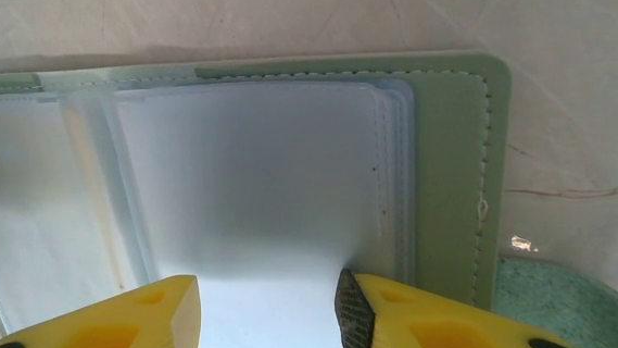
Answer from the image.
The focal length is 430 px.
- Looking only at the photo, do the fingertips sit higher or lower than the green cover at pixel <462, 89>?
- lower
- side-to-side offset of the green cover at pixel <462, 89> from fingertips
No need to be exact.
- 0.03 m right
